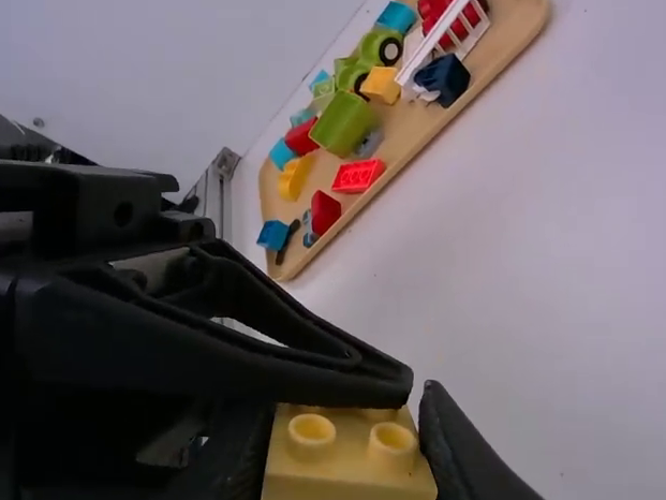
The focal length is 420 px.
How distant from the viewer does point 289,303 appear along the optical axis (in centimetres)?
12.2

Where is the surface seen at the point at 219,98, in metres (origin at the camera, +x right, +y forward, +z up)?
(-0.200, 0.742, 0.267)

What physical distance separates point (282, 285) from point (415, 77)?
0.867 ft

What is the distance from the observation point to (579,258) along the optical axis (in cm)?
24.6

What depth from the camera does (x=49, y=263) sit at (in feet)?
0.302

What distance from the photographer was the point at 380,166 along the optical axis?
418 millimetres

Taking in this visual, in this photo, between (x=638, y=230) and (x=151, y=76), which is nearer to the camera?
(x=638, y=230)

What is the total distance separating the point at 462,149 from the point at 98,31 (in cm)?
60.7

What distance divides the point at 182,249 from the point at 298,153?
0.474m

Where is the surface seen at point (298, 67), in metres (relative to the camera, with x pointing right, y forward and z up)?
(-0.059, 0.724, 0.314)

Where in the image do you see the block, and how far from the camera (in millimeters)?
(348, 481), 75 millimeters

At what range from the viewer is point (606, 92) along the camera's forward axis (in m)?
0.277

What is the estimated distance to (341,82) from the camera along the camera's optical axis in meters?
0.521

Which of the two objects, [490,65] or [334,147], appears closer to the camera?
[490,65]

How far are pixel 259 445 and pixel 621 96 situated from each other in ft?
1.010

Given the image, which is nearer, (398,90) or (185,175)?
(398,90)

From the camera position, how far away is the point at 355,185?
1.432 ft

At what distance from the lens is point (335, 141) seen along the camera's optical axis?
448mm
